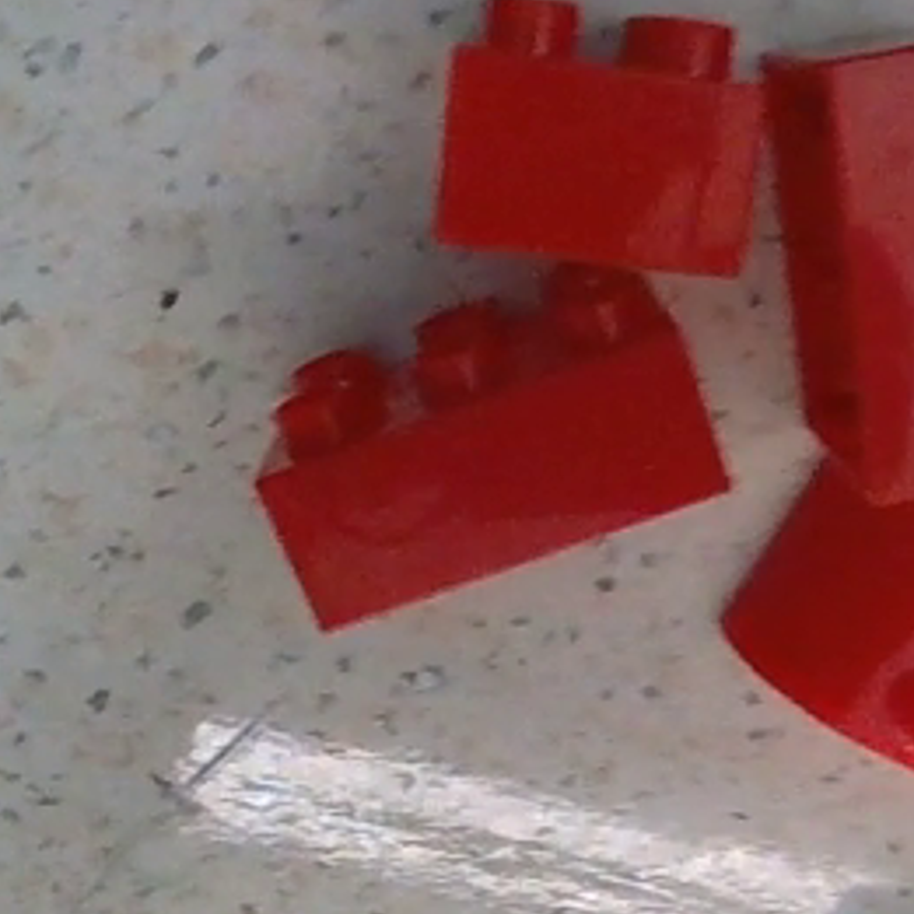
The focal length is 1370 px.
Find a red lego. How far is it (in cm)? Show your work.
Pixel: (541, 428)
Opposite edges: (270, 511), (689, 362)
Size in pixels = sqrt((689 - 270)^2 + (511 - 362)^2) = 445 px
True size: about 4.7 cm
Depth = focal length * true size / size in pixels = 1370 * 4.7 / 445 = 14.5 cm
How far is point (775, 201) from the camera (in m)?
0.163
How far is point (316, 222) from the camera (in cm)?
16.4
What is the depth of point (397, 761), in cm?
19.1
